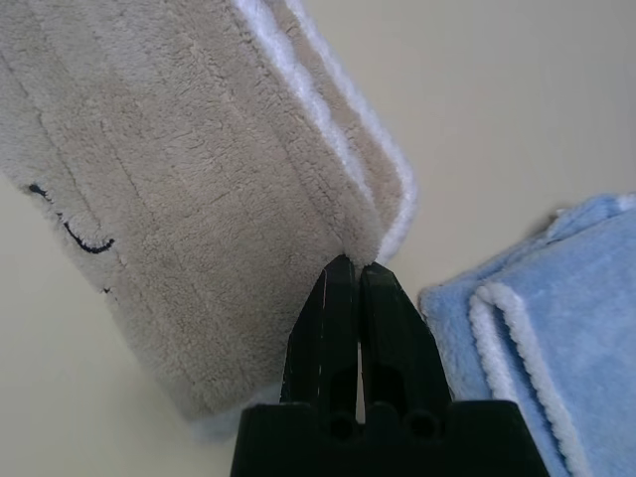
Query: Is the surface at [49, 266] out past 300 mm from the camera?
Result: No.
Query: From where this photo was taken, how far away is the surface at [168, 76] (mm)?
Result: 136 mm.
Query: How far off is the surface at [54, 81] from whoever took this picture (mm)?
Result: 126 mm.
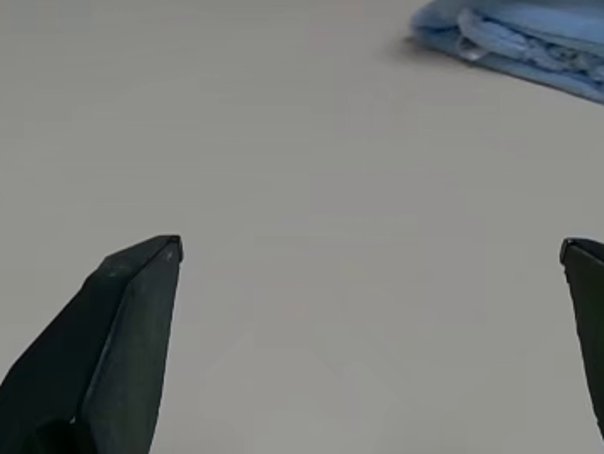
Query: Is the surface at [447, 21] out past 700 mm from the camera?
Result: No.
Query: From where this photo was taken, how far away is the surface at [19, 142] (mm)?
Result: 399 mm.
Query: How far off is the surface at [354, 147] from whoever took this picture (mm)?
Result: 377 mm.
